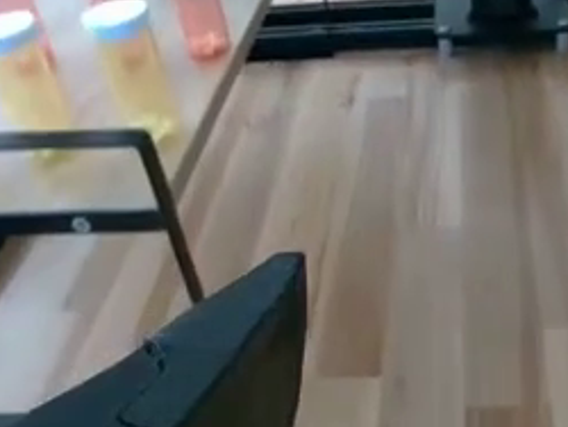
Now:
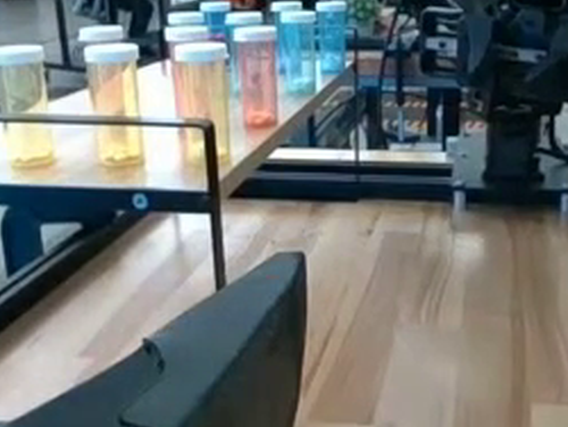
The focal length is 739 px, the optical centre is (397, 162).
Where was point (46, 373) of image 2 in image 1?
[31, 339]
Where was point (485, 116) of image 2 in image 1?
out of view
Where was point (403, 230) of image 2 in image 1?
[387, 95]
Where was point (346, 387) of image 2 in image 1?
[348, 325]
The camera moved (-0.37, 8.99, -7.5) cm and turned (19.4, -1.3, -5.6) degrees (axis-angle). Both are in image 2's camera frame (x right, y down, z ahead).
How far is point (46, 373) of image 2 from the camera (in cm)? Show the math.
Same point in image 1: (31, 339)
Lens distortion: small
Corrected for the turn = (31, 339) rotated by (-19.4, 1.3, 5.6) degrees = (-31, 590)
Disparity in y = 590 - 373 = 217 px
Pixels from centre = 590 - 162 = 428 px
Depth = (focal length * move down - pixels from centre * move ahead) / disparity = (739 * 8.99 - 428 * (-7.5)) / 217 = (6643.61 - (-3210)) / 217 = 9853.61 / 217 = 45.4 cm
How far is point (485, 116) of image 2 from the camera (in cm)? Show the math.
Same point in image 1: out of view, so can't triangulate
Depth by eye: about 74.4 cm
